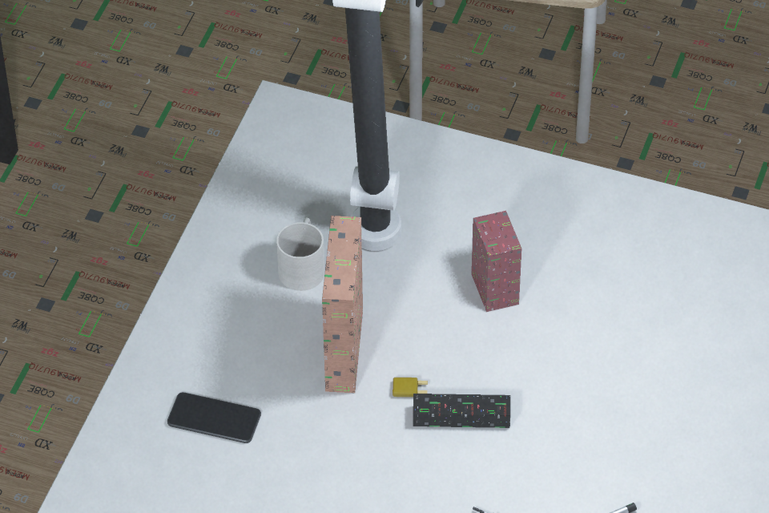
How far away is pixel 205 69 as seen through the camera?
656.0 cm

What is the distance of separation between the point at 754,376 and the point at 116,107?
1.946 metres

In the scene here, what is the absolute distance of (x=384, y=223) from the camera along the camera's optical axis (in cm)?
530.0

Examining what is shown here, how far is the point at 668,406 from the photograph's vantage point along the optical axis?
16.698 ft

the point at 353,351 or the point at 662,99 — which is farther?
the point at 662,99

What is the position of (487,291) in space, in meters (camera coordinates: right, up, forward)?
(0.188, -0.064, 5.183)

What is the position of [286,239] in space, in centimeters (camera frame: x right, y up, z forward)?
(-18.2, 3.2, 526.4)

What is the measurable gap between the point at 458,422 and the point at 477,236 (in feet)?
1.154

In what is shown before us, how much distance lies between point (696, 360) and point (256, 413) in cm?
80.6

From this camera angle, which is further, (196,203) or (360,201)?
(196,203)

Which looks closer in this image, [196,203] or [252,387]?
[252,387]

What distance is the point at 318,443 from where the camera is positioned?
16.541 feet

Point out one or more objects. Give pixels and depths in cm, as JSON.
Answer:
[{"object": "phone", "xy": [214, 418], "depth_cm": 506.9}, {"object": "plug", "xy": [407, 386], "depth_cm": 510.1}]

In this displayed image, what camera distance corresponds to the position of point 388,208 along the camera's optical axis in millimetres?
5240

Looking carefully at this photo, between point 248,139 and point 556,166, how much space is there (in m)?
0.599

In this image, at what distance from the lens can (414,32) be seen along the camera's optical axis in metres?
6.214

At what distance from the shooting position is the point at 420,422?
505.3 cm

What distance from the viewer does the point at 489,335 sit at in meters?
5.196
